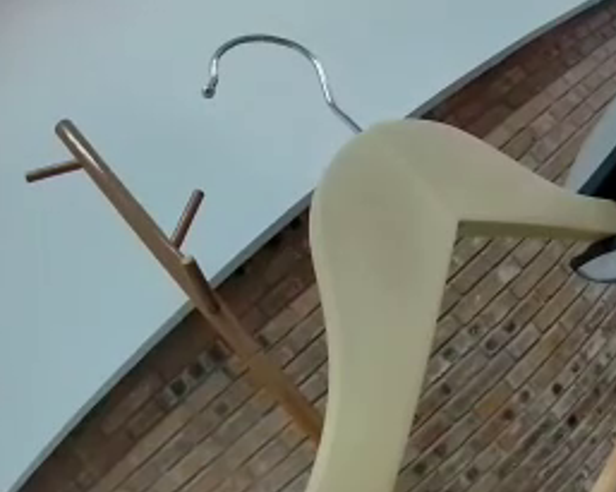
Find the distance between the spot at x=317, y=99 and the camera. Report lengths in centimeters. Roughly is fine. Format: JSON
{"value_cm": 88}
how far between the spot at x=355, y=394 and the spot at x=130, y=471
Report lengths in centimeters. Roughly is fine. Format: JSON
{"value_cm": 99}
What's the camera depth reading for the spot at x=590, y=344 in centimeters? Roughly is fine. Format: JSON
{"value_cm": 88}
